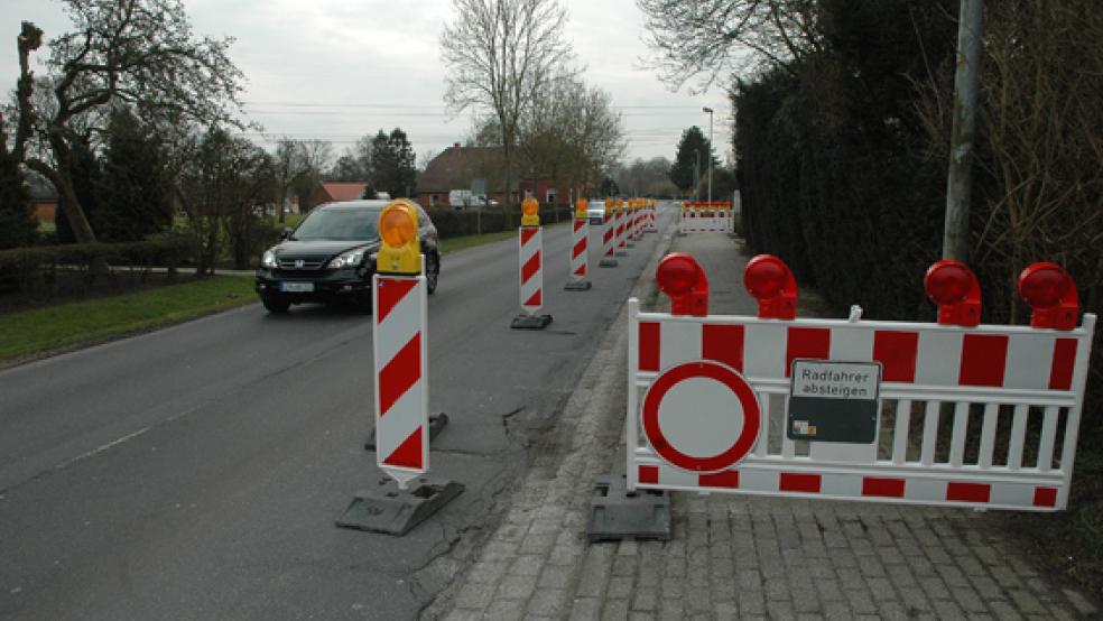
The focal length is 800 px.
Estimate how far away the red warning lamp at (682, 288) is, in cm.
381.4
